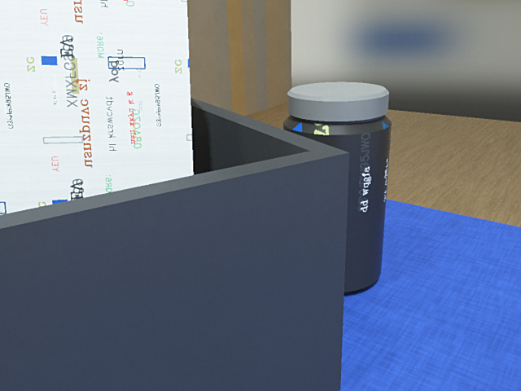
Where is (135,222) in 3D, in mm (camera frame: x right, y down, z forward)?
(-39, 9, 148)

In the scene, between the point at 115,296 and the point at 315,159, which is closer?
the point at 115,296

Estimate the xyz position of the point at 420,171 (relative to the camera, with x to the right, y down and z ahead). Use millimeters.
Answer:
(982, -147, 2883)

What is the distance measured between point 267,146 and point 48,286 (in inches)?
4.48

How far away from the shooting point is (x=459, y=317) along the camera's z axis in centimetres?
27.8

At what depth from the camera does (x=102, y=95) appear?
7.73 inches

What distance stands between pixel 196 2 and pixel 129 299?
157.37 inches

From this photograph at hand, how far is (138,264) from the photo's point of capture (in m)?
0.15

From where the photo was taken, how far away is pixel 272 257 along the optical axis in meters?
0.18

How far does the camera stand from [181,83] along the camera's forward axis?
8.01 inches

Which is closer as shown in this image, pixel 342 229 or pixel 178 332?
pixel 178 332

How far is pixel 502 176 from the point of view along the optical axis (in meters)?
2.75

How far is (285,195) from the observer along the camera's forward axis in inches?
6.89

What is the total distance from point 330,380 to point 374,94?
152 mm

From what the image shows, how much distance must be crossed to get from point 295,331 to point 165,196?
8.8 centimetres

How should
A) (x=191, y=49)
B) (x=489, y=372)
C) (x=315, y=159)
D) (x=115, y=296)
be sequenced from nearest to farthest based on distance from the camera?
(x=115, y=296) < (x=315, y=159) < (x=489, y=372) < (x=191, y=49)

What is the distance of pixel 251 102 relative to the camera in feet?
15.22

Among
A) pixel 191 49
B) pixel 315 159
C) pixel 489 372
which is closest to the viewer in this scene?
pixel 315 159

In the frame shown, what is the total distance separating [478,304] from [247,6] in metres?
4.42

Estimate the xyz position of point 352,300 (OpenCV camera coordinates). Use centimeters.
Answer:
(5.8, 6.7, 29.8)

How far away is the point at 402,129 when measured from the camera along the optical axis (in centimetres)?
385.6

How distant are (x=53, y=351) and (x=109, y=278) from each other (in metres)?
0.03
